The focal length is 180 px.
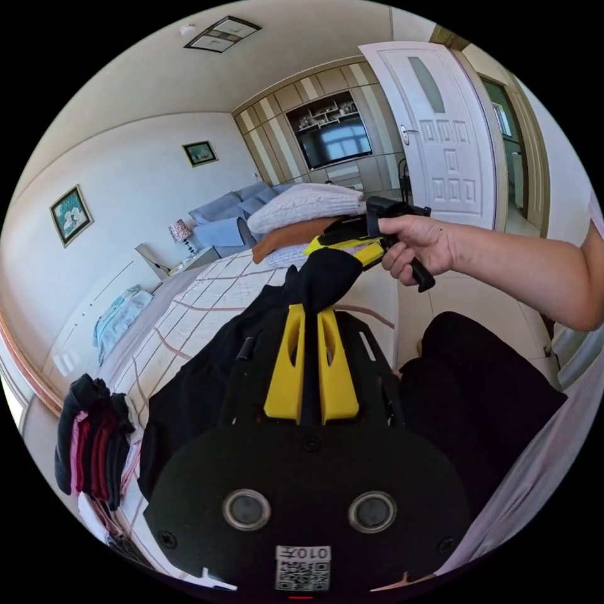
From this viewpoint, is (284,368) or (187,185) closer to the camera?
(284,368)

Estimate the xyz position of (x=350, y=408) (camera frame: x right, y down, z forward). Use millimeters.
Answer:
(18, 40, 61)

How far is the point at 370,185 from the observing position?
268.0cm

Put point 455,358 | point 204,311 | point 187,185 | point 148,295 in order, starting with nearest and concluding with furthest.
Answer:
point 455,358
point 204,311
point 148,295
point 187,185

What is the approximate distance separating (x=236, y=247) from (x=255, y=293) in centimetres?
163.9

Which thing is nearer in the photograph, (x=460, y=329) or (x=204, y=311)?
(x=460, y=329)

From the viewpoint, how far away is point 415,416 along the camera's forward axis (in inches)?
8.22

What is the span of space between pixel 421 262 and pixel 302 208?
1.020 ft

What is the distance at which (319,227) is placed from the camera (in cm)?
42.1

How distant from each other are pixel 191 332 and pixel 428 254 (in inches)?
24.93

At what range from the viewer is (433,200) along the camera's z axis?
4.193 feet

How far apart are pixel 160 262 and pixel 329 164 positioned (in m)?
3.276

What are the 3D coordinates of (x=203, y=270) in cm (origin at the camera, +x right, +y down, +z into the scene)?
(-68.1, -24.8, 104.9)

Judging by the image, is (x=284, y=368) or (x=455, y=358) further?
(x=455, y=358)

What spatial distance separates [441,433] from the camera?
0.554 ft

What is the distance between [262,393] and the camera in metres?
0.067

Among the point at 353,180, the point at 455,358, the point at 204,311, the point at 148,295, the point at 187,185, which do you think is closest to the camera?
the point at 455,358

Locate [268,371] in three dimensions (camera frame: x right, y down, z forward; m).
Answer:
(-0.017, 0.029, 0.077)

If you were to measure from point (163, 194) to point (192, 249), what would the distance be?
36.47 inches

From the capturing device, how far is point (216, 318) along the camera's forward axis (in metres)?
0.498

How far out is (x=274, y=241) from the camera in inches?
18.93

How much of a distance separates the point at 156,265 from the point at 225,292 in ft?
6.028

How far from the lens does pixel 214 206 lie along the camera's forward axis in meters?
2.120
